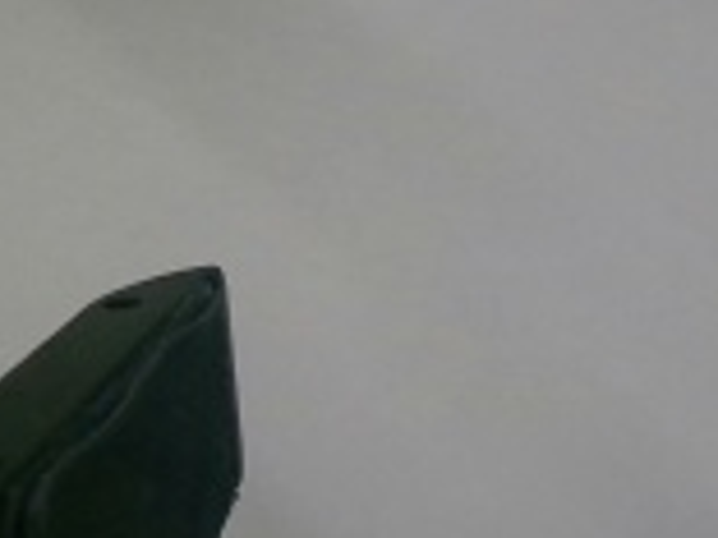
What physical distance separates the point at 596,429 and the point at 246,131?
0.101 metres

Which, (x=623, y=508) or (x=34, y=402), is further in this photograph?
(x=623, y=508)

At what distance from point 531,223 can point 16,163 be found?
0.105 m

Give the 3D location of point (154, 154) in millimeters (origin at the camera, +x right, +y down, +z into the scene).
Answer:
(-41, -24, 218)

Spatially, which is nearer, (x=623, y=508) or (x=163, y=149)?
(x=623, y=508)

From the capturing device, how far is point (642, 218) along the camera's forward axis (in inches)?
8.91

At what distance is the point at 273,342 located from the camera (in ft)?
0.614

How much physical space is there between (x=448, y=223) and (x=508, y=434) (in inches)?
2.17

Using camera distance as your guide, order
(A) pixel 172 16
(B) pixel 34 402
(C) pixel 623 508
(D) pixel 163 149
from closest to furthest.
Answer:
(B) pixel 34 402 → (C) pixel 623 508 → (D) pixel 163 149 → (A) pixel 172 16

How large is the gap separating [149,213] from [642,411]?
0.338 feet

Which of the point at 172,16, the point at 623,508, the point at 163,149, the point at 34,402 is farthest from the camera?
the point at 172,16

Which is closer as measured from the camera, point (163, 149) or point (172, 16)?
point (163, 149)

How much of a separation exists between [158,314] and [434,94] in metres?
0.169

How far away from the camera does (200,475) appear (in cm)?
9.1

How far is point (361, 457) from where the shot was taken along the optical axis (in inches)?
6.78

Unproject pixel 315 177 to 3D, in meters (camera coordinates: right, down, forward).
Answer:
(-0.008, -0.020, 0.220)

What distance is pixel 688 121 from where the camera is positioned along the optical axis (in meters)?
0.258

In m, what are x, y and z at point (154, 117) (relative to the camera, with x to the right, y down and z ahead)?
(-0.042, -0.033, 0.226)

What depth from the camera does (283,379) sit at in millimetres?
181

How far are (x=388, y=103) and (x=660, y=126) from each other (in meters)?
0.072

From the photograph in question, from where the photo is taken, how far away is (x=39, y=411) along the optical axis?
76 millimetres

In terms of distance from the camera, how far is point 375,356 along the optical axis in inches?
7.39

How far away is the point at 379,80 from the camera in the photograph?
0.249 metres
